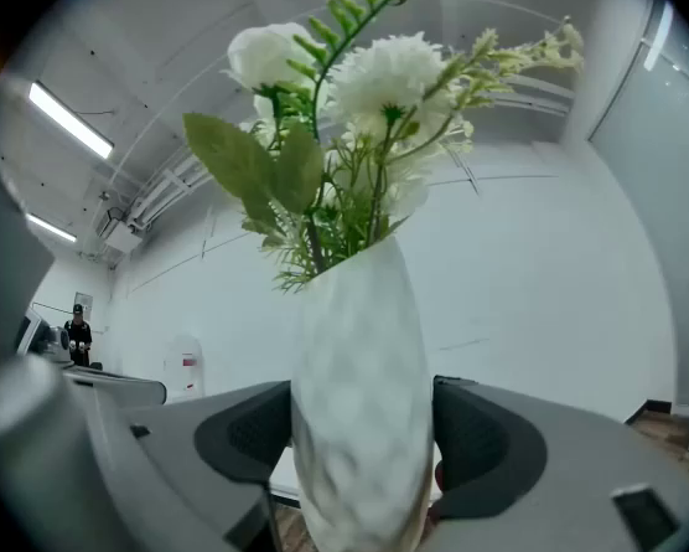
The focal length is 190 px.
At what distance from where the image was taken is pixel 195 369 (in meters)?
1.562

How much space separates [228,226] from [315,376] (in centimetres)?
248.0

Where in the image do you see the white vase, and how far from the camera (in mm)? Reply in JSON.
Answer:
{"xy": [357, 385], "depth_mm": 64}

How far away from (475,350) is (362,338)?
1.260 meters

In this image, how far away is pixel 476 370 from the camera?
2.954ft

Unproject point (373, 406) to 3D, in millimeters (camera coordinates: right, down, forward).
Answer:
(11, 50, 62)

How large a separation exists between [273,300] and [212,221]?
1641 millimetres

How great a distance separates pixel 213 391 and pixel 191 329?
741 millimetres

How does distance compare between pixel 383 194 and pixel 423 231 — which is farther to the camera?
pixel 423 231

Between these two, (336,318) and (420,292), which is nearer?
(336,318)

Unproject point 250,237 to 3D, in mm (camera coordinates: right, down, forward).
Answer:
(-967, -402, 1846)

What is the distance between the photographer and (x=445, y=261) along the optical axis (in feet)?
3.906

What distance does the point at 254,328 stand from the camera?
147.7 centimetres

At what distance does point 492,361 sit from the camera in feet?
2.907

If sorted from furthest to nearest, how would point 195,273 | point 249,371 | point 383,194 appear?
point 195,273, point 249,371, point 383,194

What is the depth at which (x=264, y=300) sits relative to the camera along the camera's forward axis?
1531mm

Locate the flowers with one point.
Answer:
(361,87)

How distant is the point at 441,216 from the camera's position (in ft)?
4.299

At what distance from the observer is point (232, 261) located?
1.826 metres
